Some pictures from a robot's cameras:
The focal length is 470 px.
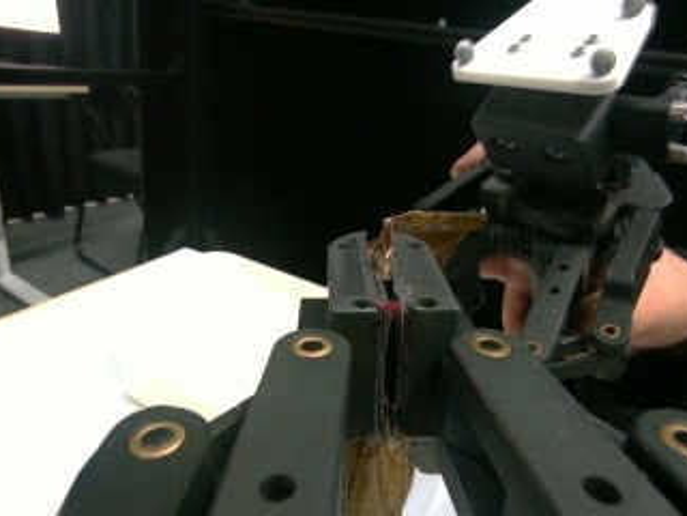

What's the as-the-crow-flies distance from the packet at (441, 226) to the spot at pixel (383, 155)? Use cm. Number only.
83.5
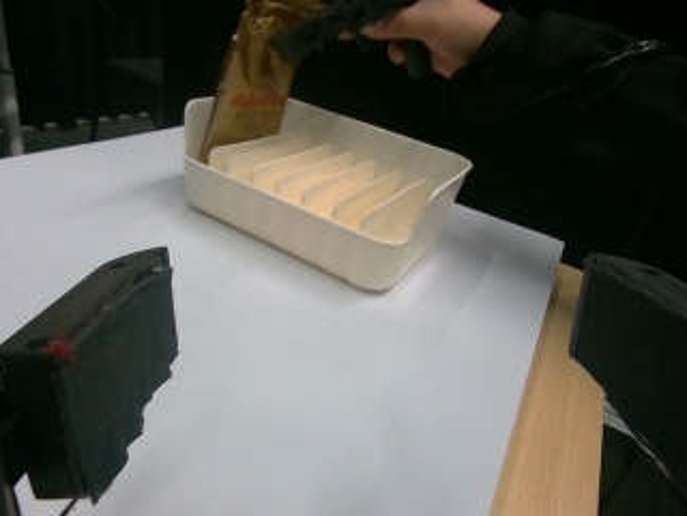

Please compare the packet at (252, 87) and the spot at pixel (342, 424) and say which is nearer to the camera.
spot at pixel (342, 424)
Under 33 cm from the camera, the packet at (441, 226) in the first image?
yes
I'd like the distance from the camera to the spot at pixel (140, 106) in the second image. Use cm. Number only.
260.4
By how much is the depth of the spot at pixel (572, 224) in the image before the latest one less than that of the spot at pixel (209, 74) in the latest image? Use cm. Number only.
119.1
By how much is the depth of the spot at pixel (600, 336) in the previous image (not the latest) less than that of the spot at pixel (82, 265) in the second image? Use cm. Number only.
18.5
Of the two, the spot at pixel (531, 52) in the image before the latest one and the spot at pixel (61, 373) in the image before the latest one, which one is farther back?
spot at pixel (61, 373) in the image before the latest one
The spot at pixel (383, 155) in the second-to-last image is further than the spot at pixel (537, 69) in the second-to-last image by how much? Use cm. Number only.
83.8
